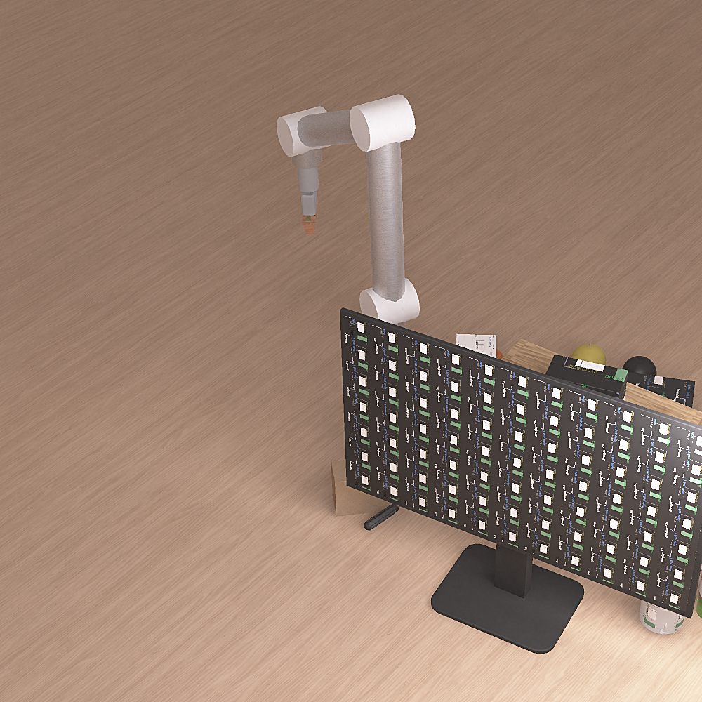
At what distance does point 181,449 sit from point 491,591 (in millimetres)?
668

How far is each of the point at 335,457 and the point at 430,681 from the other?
0.544 m

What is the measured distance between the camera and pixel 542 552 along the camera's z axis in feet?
7.610

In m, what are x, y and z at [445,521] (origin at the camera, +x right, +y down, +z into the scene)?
(0.155, 0.280, 2.399)

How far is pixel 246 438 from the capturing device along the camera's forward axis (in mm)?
2762

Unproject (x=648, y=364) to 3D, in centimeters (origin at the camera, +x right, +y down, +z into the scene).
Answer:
(57.1, 2.6, 280.3)

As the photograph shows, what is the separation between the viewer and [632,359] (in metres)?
2.818

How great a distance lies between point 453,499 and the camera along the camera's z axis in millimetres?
2357

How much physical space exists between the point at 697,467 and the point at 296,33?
2.343m

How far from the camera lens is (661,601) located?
224.4 cm

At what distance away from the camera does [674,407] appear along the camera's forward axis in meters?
2.504

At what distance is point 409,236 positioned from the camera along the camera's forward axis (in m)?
3.269

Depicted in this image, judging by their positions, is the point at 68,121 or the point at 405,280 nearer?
the point at 405,280

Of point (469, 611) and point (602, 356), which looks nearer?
point (469, 611)

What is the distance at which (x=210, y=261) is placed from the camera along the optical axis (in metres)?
3.213

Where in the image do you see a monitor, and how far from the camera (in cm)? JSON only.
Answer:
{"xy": [522, 479], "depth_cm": 224.8}

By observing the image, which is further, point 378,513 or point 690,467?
point 378,513

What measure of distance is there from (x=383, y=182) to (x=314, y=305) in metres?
0.509
